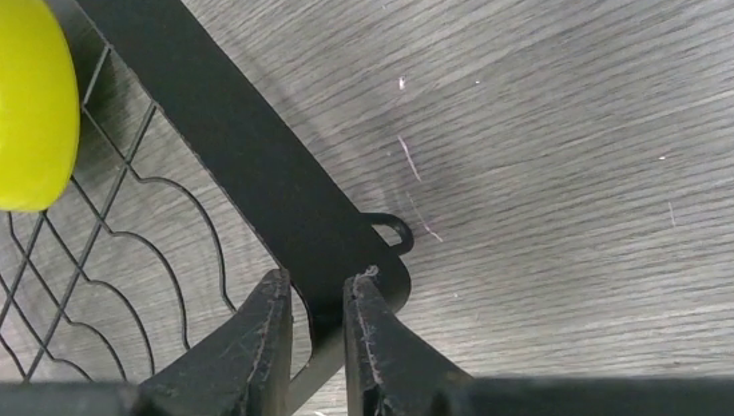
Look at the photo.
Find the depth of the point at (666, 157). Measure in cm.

Approximately 15.7 centimeters.

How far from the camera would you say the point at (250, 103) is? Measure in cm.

Around 18.6 centimeters.

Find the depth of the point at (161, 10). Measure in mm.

Its depth is about 195 millimeters.

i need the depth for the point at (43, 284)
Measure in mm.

Estimated at 297 millimeters.

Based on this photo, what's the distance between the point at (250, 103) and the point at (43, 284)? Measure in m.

They're about 0.190 meters apart.

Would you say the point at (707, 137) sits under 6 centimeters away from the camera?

No.

